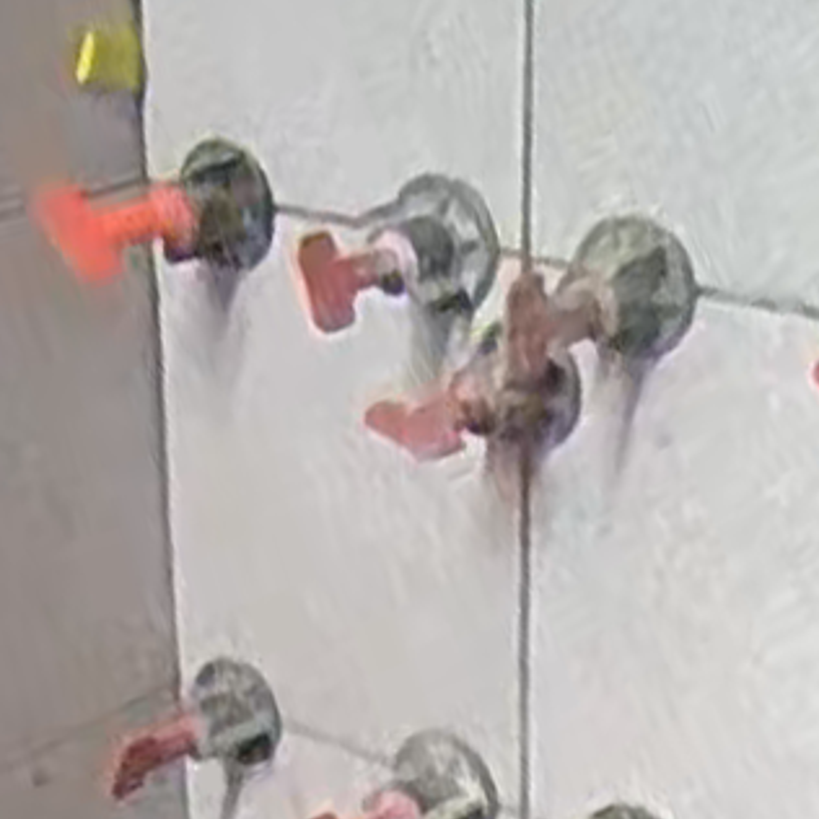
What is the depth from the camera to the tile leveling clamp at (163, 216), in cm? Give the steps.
Opposite edges: (55, 249), (270, 183)
Physical size parallel to the image plane ~ 5.7 cm
Size in the image = sqrt((270 - 55)**2 + (249 - 183)**2) = 225 px
Focal length ~ 2020 px
Distance from the camera = focal length * physical size / size in the image = 2020 * 5.7 / 225 = 51.2 cm
